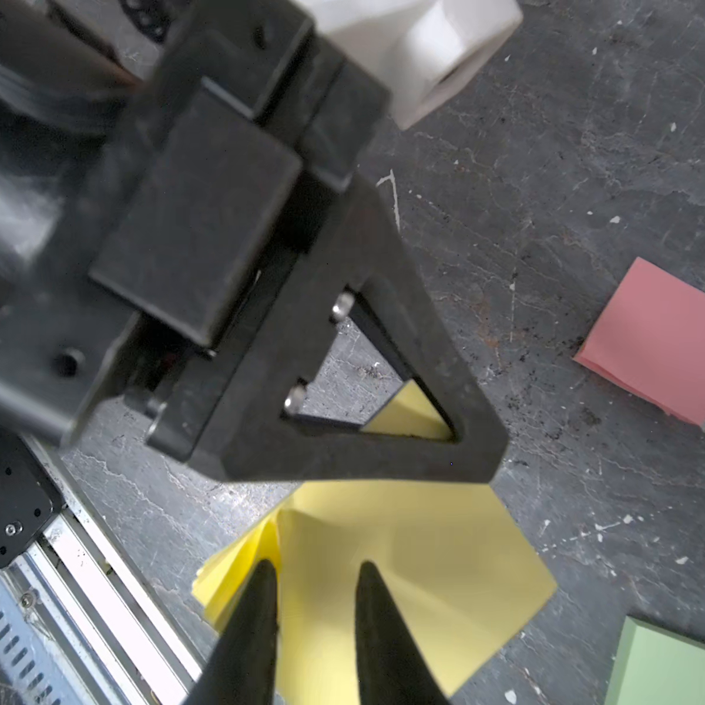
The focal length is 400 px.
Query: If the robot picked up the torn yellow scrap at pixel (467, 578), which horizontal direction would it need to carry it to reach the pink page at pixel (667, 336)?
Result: right
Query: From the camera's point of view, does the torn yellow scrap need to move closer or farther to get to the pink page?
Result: farther
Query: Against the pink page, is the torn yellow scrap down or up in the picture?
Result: down
